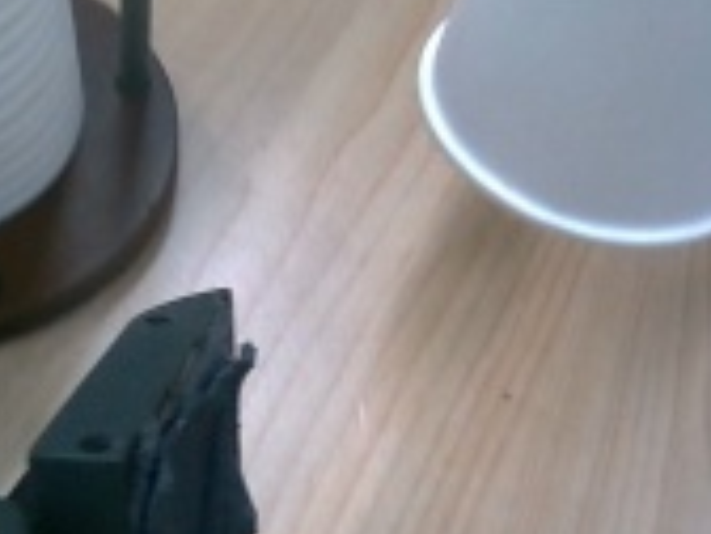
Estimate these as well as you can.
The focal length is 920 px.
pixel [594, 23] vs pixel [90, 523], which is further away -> Pixel [594, 23].
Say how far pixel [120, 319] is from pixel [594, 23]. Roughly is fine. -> 11 centimetres.
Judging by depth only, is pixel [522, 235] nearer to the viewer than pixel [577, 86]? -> No.
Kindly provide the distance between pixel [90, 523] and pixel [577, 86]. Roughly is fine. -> 13 centimetres.
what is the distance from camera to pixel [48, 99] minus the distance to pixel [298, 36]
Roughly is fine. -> -7 centimetres.
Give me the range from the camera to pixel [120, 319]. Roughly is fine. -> 20 centimetres.
